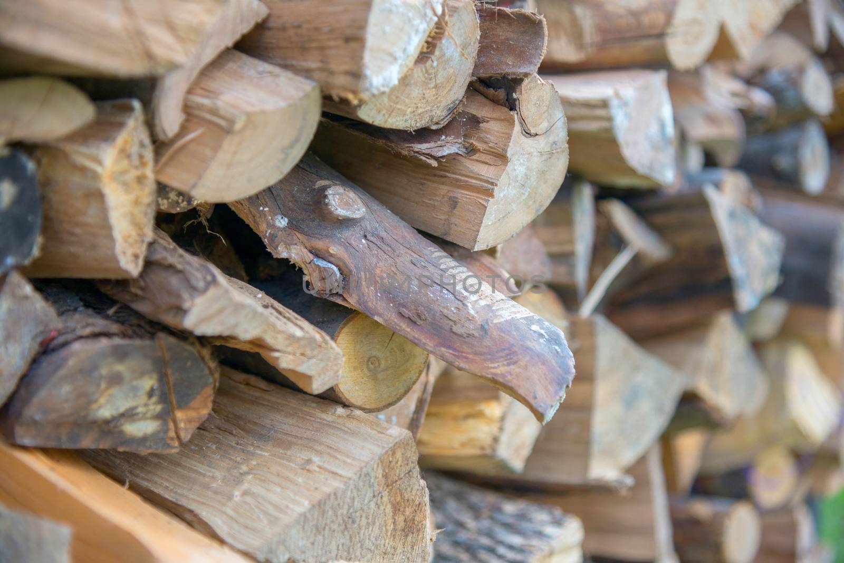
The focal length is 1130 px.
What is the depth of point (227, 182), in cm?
70.6
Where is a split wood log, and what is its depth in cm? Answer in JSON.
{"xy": [407, 283], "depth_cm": 79.0}
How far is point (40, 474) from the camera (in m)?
0.693
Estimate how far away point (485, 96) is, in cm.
82.9
